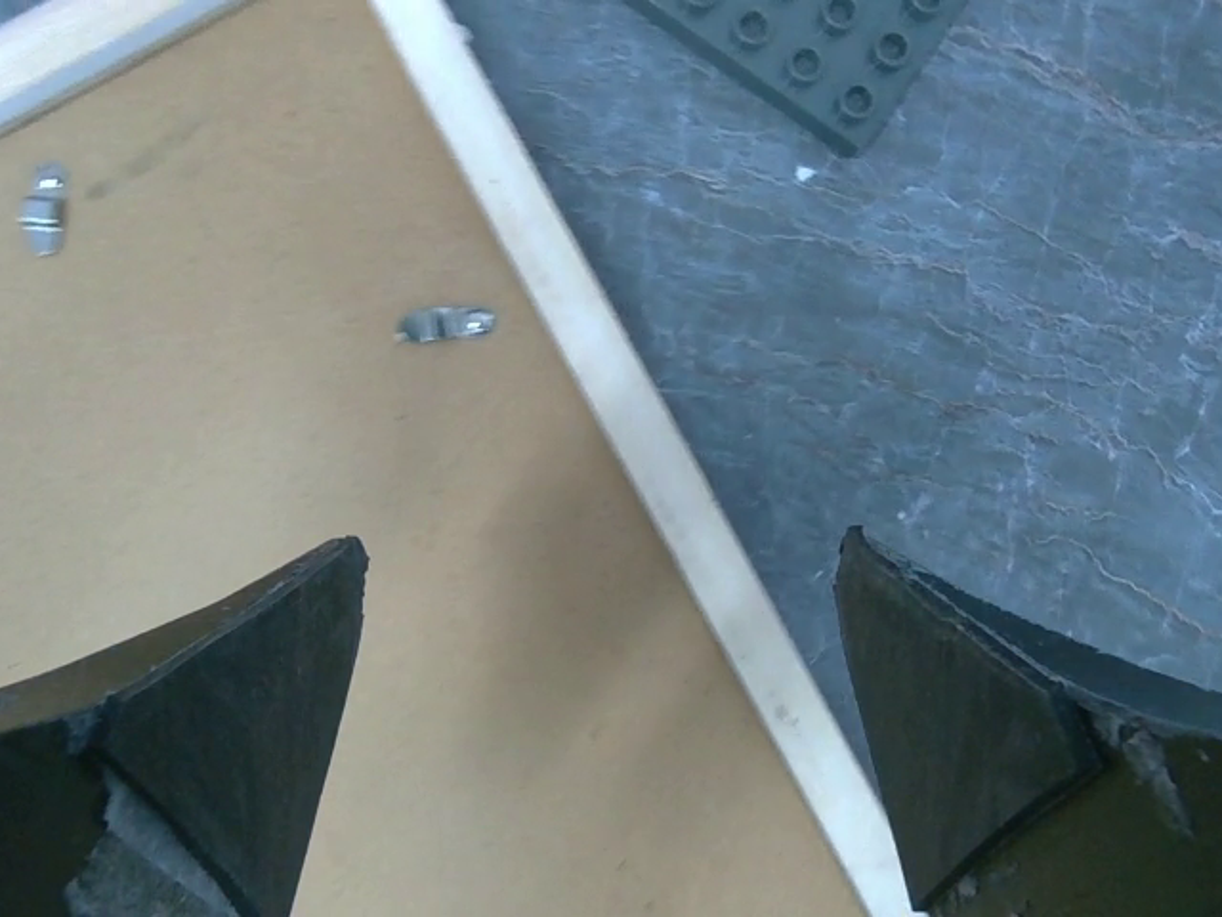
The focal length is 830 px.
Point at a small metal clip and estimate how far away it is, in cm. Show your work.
Position in the image: (46, 201)
Edges: (38, 255), (46, 165)
Size in the image = sqrt((46 - 38)^2 + (255 - 165)^2) = 90 px
Real size: about 2.3 cm
Distance = focal length * real size / size in the image = 830 * 2.3 / 90 = 21.2 cm
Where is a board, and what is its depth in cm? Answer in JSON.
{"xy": [125, 411], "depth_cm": 21.1}
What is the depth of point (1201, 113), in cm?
22.0
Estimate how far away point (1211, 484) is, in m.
0.225
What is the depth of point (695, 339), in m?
0.217
